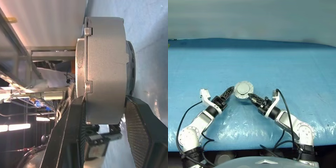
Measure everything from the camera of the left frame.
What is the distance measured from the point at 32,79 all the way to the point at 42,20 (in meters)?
0.359

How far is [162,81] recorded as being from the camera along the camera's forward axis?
0.143 meters

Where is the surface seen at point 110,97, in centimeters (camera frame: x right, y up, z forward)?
(1.7, -0.9, 8.8)

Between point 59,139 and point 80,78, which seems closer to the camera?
point 59,139

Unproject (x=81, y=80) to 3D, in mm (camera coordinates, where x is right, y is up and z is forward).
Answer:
(-2, 2, 98)

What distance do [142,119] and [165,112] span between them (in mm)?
91

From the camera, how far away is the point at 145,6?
6.71 inches

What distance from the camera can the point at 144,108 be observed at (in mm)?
74

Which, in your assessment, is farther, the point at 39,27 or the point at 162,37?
the point at 39,27

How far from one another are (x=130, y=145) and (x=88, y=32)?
77 mm

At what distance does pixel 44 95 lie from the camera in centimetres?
78.5

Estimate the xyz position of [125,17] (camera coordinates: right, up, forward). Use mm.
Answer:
(70, 112, 228)

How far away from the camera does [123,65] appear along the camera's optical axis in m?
0.087

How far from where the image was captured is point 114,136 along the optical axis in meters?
0.202

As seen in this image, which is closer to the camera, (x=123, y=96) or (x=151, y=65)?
(x=123, y=96)

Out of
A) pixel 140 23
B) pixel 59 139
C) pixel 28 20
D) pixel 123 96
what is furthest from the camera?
pixel 28 20

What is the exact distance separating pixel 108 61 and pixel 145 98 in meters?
0.116

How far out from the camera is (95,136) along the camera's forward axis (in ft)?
0.637

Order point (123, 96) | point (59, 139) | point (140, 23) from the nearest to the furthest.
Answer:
point (59, 139) < point (123, 96) < point (140, 23)

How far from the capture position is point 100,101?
0.090m

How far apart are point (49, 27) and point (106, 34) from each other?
0.876 meters

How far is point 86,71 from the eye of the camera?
0.087 metres

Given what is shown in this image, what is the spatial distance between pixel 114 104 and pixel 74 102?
0.087 ft
